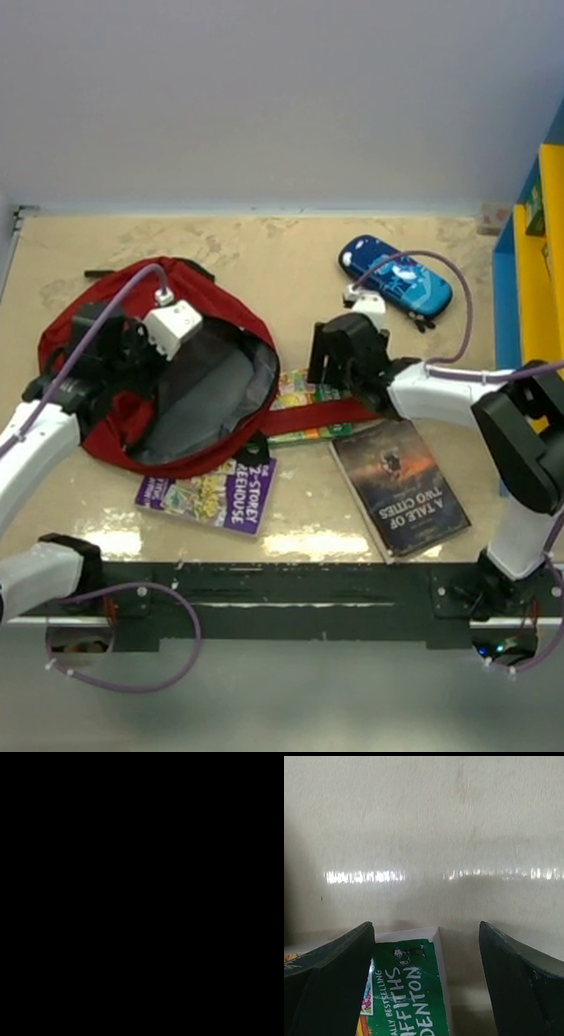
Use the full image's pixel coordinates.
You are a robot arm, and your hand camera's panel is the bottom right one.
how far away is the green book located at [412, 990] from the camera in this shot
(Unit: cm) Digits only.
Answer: 14.0
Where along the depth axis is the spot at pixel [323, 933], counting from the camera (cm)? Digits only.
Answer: 17.8
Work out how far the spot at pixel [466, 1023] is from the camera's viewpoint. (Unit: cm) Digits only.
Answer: 16.0
